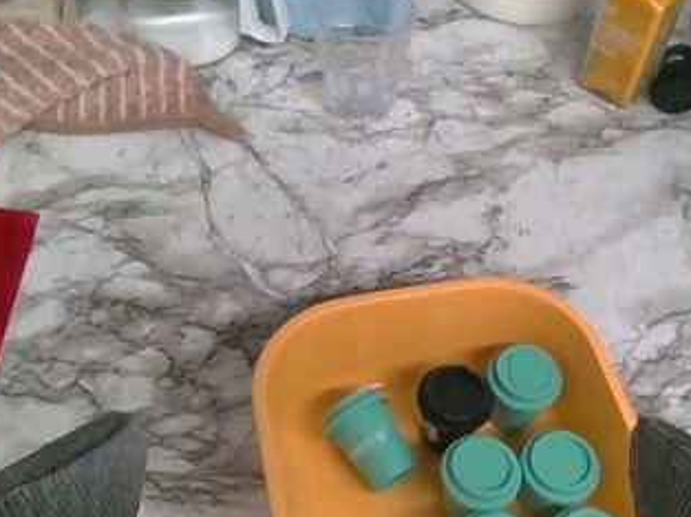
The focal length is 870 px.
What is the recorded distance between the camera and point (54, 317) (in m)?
0.47

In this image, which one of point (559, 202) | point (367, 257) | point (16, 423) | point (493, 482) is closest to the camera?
point (493, 482)

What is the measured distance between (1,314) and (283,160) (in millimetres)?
191

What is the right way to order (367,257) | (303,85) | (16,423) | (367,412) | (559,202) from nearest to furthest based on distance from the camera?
1. (367,412)
2. (16,423)
3. (367,257)
4. (559,202)
5. (303,85)

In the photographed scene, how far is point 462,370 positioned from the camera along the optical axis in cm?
40.8

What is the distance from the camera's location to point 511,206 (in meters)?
0.54

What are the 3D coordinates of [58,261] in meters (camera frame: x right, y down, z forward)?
(-0.161, 0.003, 0.497)

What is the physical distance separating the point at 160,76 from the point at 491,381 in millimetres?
293

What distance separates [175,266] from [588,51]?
30.9cm

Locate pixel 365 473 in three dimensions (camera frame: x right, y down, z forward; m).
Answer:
(0.009, 0.102, 0.401)

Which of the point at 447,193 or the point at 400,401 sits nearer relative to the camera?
the point at 400,401

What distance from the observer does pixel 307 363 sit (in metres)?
0.41

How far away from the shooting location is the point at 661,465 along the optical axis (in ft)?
0.42

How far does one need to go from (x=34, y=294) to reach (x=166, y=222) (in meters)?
0.09

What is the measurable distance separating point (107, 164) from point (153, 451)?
20.0cm

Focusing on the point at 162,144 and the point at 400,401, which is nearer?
the point at 400,401

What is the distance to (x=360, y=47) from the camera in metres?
0.55

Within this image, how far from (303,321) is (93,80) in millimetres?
232

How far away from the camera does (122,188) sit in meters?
0.53

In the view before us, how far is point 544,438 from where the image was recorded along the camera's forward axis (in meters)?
0.39

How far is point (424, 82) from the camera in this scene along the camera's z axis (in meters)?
0.60

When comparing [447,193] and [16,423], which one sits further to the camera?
[447,193]

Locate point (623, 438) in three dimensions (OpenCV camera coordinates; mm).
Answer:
(123, 80, 371)
